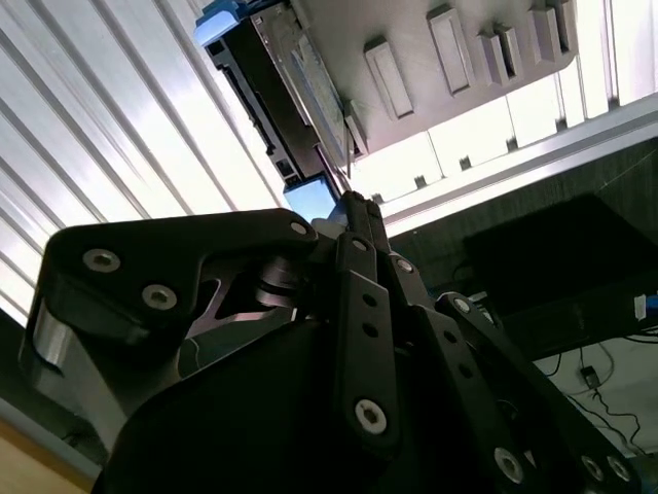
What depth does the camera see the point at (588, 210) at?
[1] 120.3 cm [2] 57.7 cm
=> [1] 120.3 cm
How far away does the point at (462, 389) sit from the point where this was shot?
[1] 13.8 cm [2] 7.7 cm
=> [2] 7.7 cm
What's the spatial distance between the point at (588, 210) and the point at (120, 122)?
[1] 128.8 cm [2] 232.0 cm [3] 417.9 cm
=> [1] 128.8 cm
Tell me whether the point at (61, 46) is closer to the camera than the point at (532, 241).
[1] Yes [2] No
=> [1] Yes
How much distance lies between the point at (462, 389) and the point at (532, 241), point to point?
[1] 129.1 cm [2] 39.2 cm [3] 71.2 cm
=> [1] 129.1 cm
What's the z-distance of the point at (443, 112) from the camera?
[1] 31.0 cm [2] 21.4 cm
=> [1] 31.0 cm
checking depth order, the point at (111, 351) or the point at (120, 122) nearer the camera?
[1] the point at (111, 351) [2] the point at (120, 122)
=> [1] the point at (111, 351)
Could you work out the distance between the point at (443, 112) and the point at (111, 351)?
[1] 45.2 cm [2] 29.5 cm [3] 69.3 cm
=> [2] 29.5 cm
